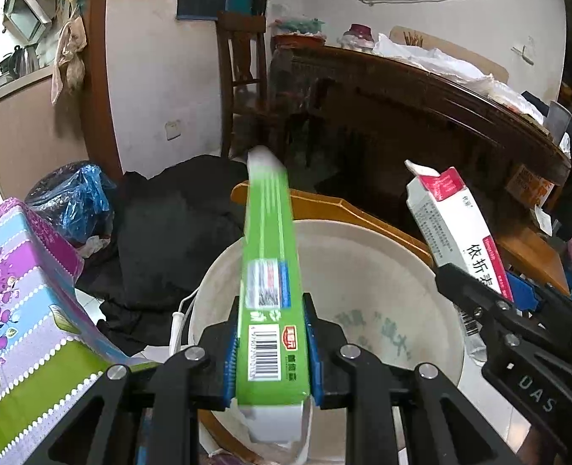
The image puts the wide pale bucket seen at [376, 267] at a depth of thirty centimetres.
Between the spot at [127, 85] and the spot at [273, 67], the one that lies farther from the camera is the spot at [273, 67].
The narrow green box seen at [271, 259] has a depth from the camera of eleven centimetres.
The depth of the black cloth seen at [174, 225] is seventy-eight centimetres.
